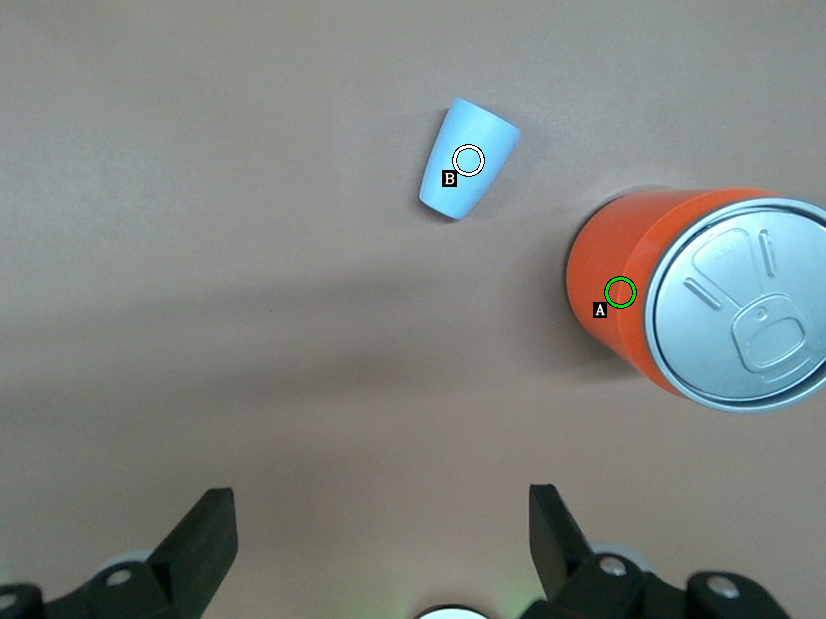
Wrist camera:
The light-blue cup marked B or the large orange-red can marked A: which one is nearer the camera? The large orange-red can
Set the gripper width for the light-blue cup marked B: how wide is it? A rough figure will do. Approx. 72 millimeters
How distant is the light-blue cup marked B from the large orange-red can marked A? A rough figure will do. Approx. 194 millimeters
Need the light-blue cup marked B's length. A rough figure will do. Approx. 110 millimeters
